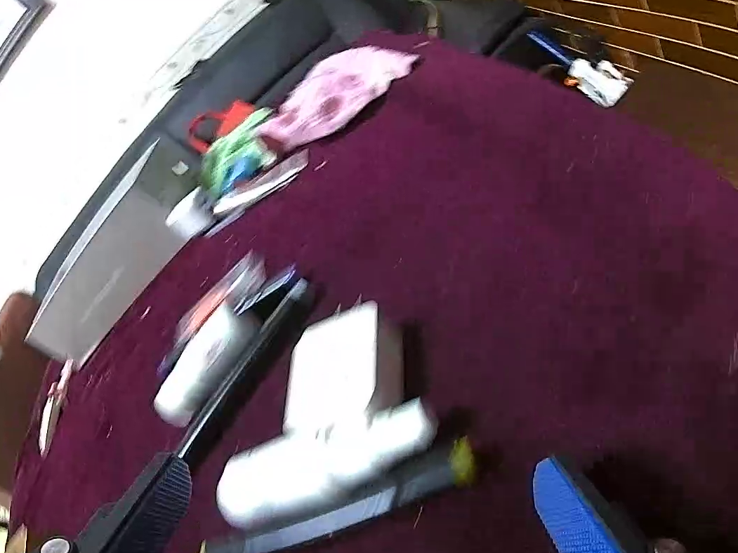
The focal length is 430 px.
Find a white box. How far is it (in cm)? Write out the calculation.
Pixel: (346, 367)
Edge pixels: (289, 377), (401, 355)
Span in pixels = √((401 - 289)² + (377 - 355)²) = 114 px
Actual span ≈ 5.1 cm
Depth = focal length × actual span / span in pixels = 430 × 5.1 / 114 = 19.2 cm
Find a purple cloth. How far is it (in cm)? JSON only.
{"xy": [592, 297], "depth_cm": 14.3}
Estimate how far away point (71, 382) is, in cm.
52.6
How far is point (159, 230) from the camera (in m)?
0.433
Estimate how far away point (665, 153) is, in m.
0.143
